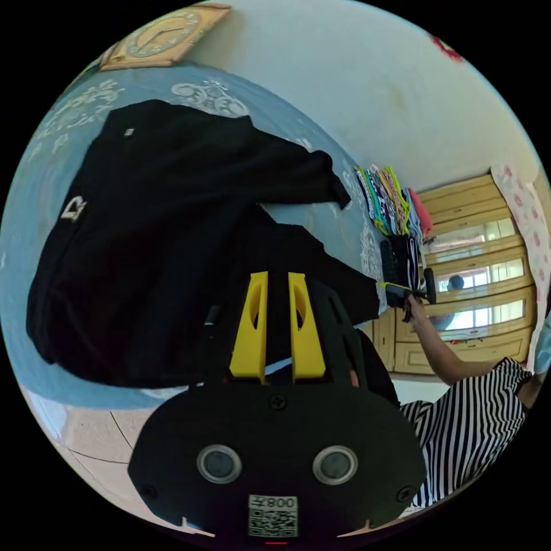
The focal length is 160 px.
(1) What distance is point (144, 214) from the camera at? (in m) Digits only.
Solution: 0.159
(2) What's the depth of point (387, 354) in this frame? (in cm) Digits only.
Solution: 156.4
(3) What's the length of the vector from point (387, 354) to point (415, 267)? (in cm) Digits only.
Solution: 144.1
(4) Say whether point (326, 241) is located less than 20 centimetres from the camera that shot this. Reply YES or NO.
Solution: NO
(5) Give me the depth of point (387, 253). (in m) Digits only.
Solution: 0.792
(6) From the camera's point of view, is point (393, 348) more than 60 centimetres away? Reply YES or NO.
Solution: YES
